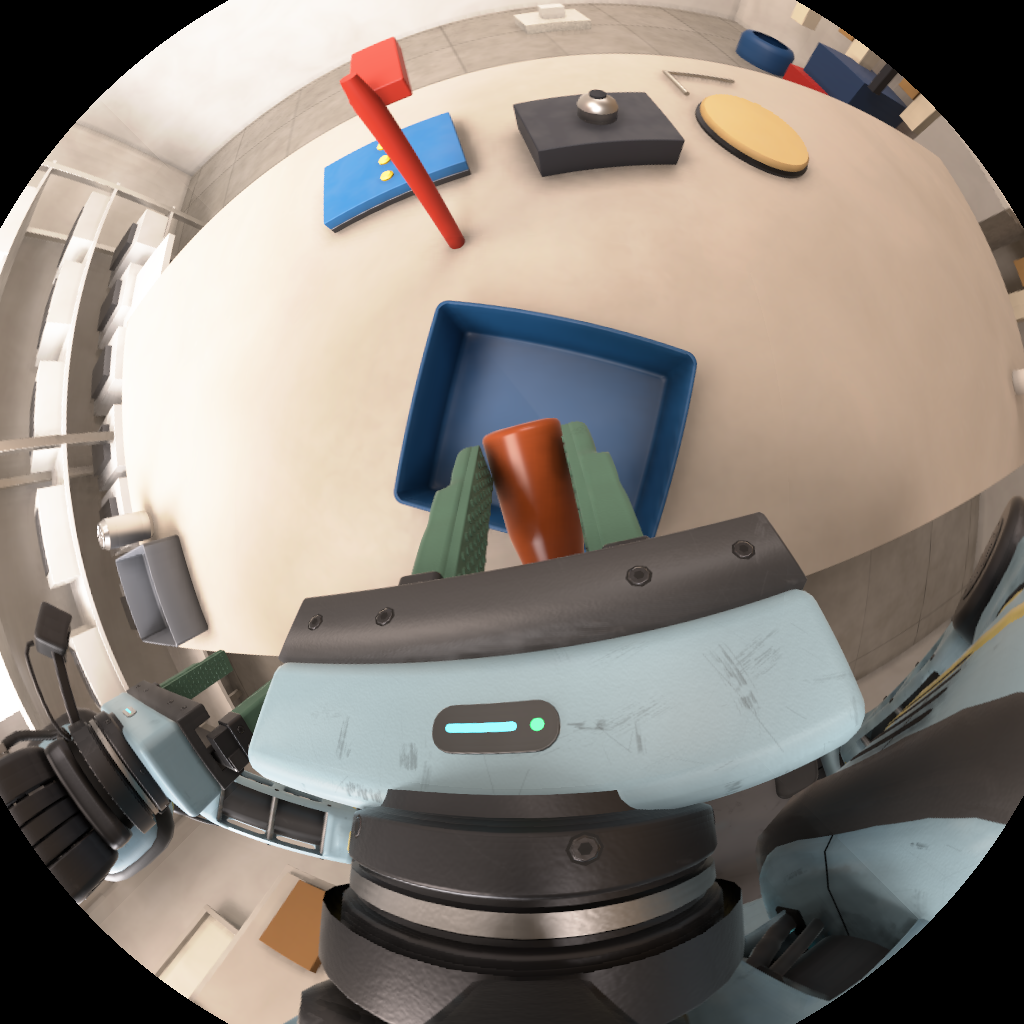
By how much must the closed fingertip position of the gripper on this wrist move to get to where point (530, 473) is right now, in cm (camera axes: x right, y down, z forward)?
(0.2, 0.9, -0.9)

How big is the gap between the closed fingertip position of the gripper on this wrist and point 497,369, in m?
0.219

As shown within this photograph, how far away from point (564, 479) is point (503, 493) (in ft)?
0.088

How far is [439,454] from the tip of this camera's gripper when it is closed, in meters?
0.224

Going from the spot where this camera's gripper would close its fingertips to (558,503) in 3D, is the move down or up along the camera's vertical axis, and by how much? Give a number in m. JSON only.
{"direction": "down", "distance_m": 0.021}

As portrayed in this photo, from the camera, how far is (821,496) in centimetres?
30.0

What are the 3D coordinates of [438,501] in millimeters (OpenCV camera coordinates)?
(-25, -4, 120)

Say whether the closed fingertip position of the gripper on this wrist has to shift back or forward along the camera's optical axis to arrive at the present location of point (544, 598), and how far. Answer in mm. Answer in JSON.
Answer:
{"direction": "back", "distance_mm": 90}

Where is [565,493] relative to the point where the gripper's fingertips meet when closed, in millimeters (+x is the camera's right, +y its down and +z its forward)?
(17, 17, -3)

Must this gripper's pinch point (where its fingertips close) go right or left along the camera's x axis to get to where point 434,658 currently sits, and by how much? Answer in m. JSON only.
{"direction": "left", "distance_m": 0.019}

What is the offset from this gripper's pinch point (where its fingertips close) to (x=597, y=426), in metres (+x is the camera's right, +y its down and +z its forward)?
(0.077, -0.058, 0.178)

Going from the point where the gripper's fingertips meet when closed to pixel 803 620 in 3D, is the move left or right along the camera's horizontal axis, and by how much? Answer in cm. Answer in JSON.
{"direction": "right", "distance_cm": 3.9}

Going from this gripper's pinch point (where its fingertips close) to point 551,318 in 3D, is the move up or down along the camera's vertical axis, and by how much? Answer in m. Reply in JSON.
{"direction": "up", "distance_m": 0.127}

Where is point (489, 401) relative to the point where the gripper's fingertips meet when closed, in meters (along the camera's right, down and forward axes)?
(-0.028, -0.085, 0.190)

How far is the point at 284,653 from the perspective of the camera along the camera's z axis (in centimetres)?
6.6

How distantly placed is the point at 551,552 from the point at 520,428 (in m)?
0.054

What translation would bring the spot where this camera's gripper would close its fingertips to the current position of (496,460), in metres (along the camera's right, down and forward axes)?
(-0.012, 0.003, -0.004)

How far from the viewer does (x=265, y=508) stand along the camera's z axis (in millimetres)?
413

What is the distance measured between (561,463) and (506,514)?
0.108 ft

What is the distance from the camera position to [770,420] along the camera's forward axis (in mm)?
300
